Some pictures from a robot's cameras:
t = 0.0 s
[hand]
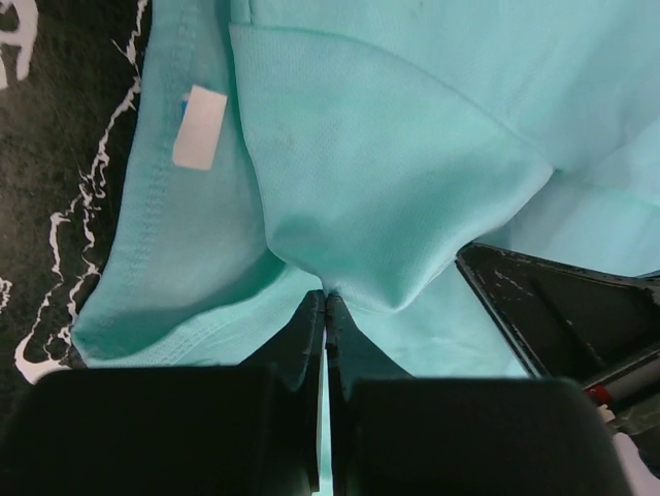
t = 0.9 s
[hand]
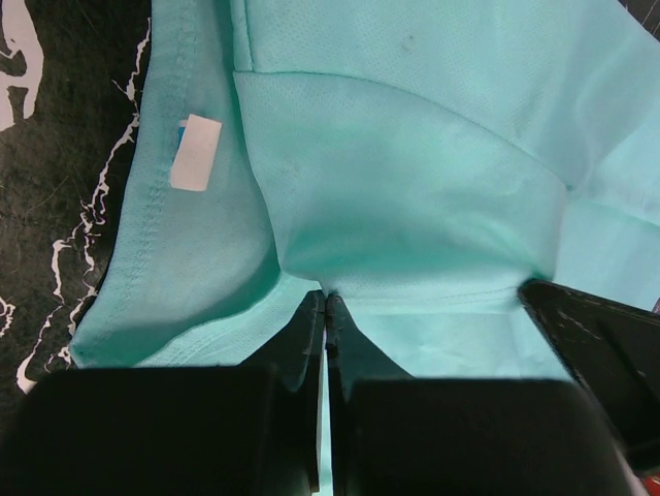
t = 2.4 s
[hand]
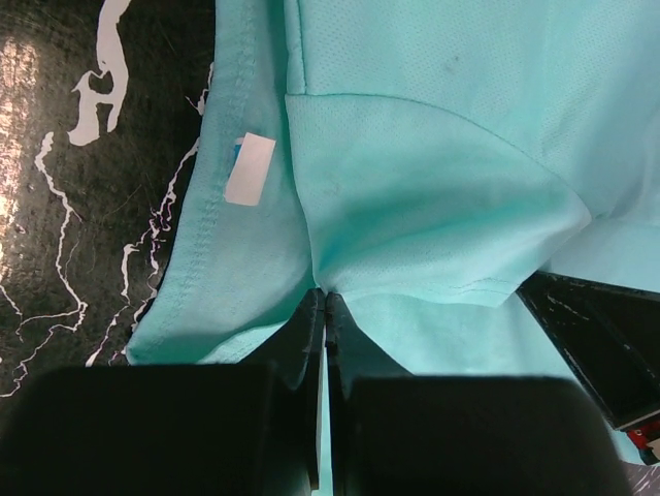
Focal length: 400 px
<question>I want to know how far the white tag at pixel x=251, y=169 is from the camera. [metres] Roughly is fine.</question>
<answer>Approximately 0.15 m.</answer>
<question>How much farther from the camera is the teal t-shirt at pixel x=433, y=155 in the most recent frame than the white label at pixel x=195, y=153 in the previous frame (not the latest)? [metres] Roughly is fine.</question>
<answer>0.03 m.</answer>
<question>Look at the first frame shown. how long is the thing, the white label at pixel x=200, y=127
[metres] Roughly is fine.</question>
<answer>Approximately 0.03 m.</answer>
